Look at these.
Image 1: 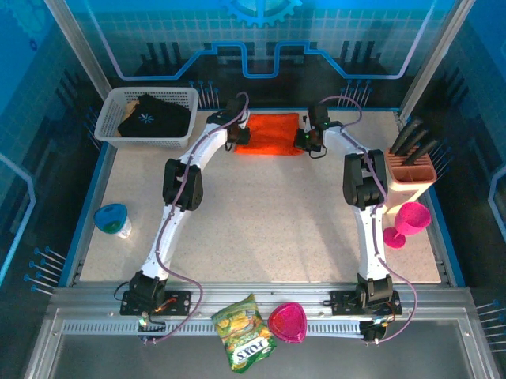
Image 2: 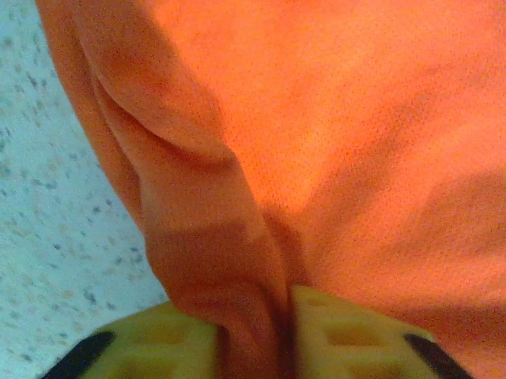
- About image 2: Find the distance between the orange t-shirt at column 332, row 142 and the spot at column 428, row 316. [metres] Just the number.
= 0.063
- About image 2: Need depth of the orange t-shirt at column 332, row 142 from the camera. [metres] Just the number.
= 0.103
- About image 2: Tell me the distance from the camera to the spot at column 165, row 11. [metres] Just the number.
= 0.104
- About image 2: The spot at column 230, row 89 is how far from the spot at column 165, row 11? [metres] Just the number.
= 0.034
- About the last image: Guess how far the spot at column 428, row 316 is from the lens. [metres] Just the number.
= 0.095
